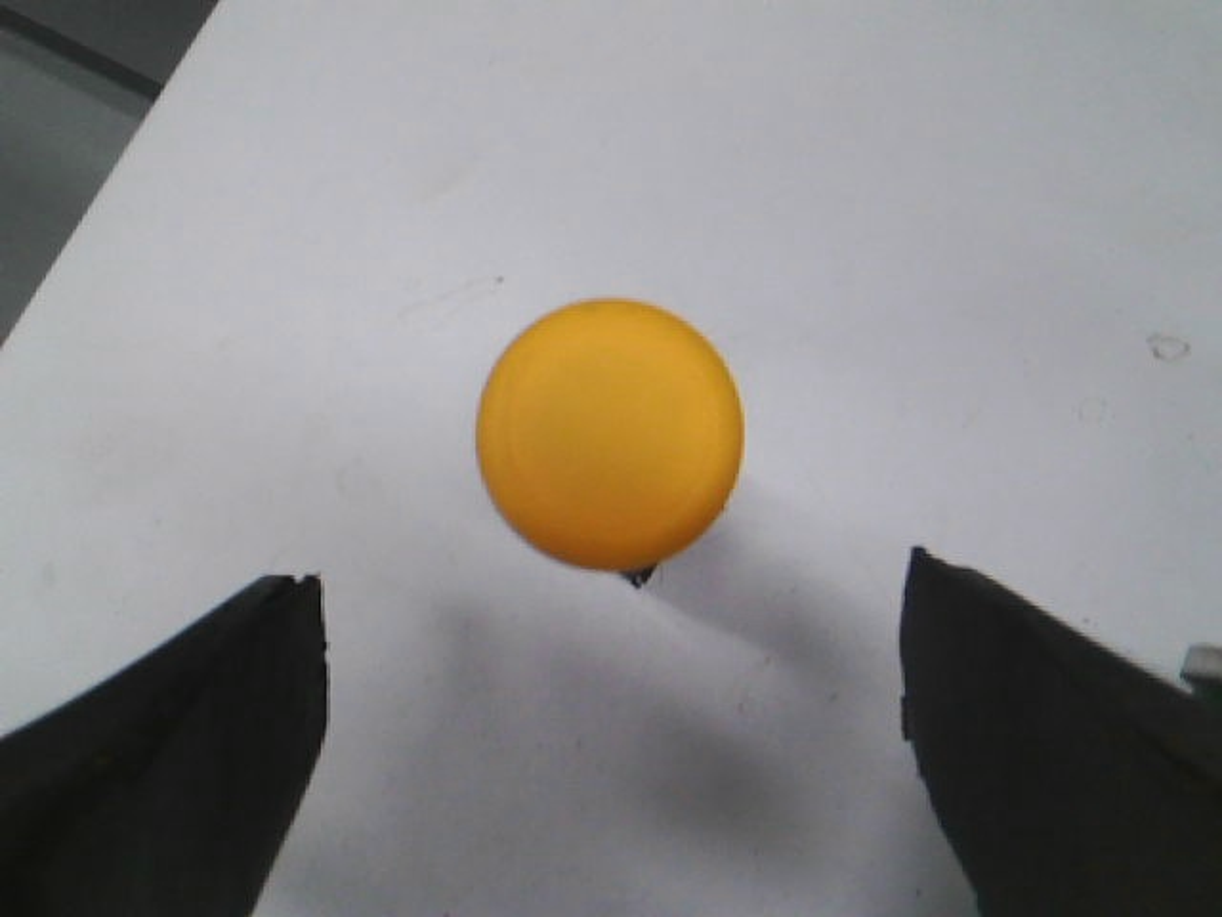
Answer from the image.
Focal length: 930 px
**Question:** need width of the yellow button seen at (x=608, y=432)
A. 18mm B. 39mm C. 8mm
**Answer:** B. 39mm

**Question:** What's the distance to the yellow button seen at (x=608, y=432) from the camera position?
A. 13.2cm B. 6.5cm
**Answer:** A. 13.2cm

